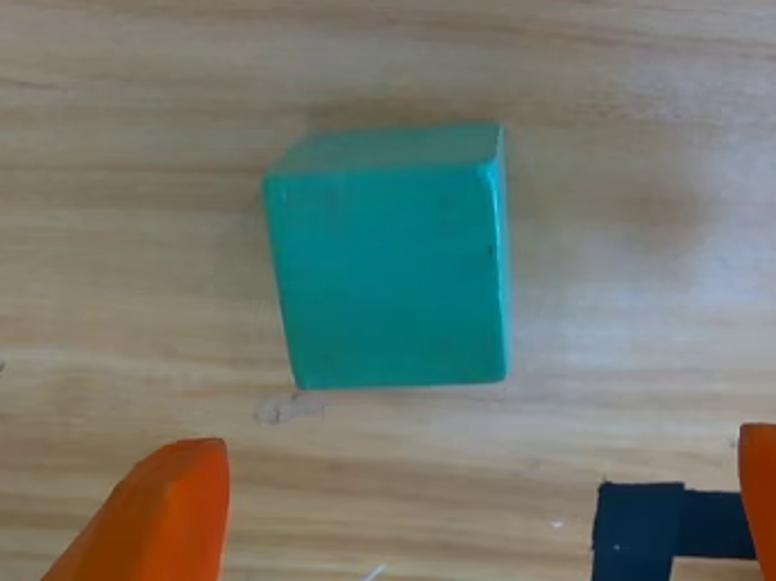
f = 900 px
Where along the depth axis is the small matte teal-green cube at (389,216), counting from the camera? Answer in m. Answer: 0.150m
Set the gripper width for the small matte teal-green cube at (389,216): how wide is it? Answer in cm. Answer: 4.0cm
